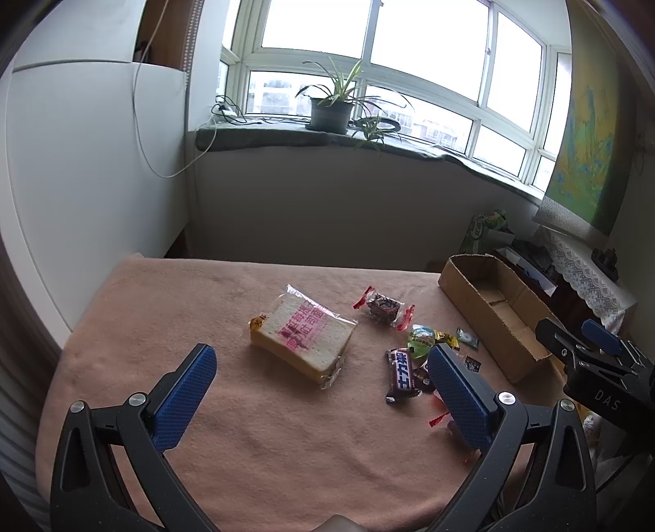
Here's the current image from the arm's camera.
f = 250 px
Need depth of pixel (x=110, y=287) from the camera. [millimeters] Roughly 322 millimeters.
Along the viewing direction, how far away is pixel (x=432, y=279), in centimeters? Roughly 47.3 centimeters.
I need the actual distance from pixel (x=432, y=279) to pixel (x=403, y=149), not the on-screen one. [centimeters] Roughly 50.2 centimeters.
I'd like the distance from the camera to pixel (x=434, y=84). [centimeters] Roughly 117.0 centimeters.
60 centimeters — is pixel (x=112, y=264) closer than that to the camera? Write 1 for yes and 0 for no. 1
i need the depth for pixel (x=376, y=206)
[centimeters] Roughly 85.0 centimeters.
